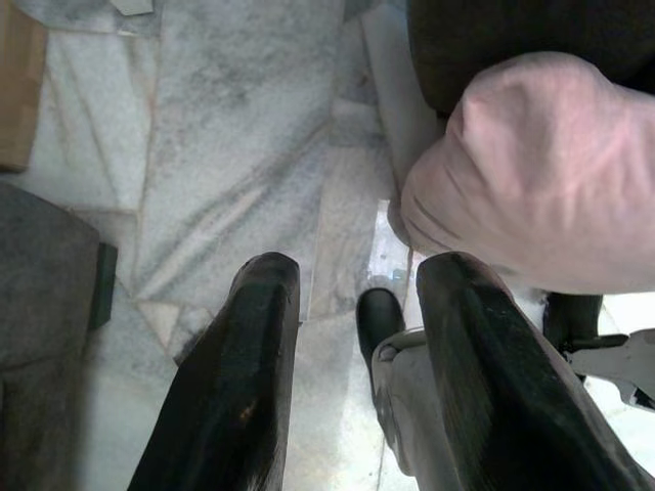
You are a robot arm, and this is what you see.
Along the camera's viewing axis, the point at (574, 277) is 42.8 cm out.
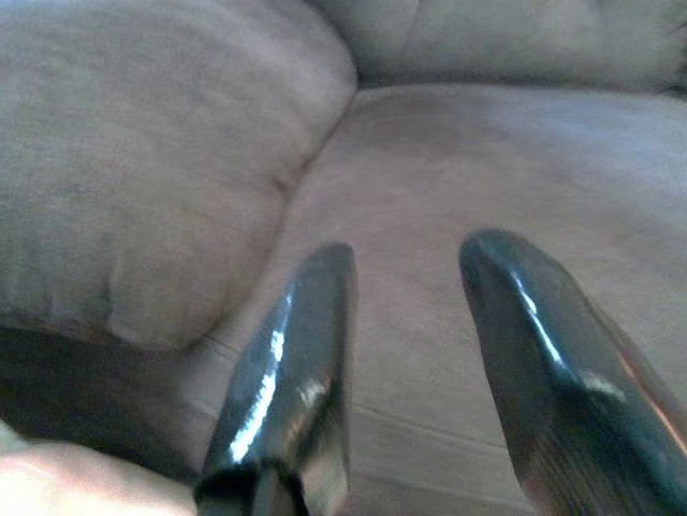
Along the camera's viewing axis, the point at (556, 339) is 6.1 cm out.
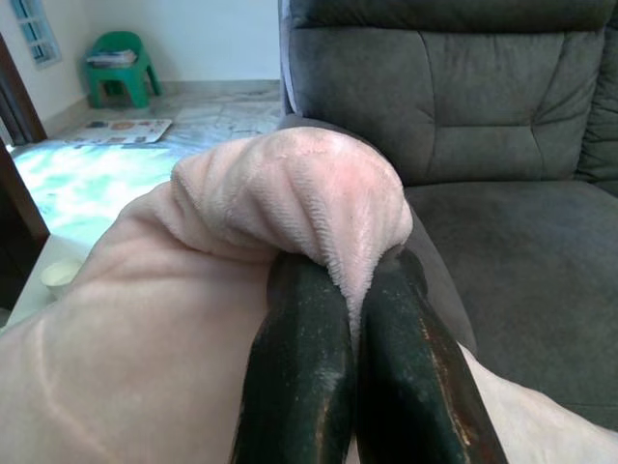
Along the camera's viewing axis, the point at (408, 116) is 82.7 cm out.
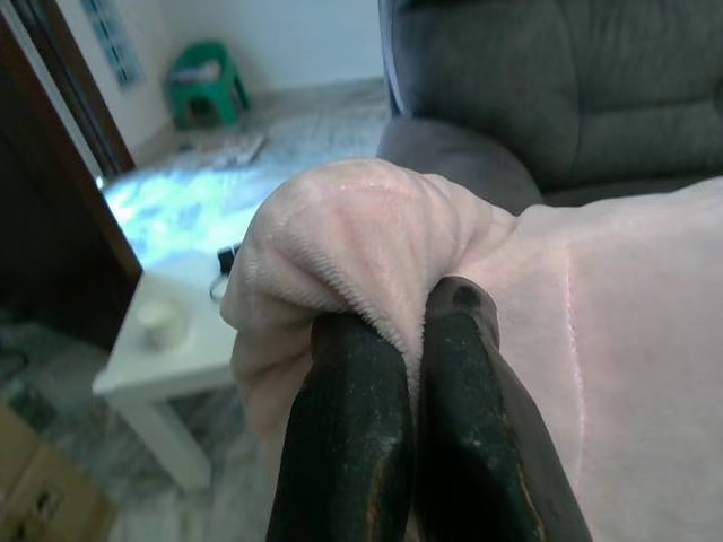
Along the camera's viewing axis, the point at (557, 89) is 77.9 cm out.
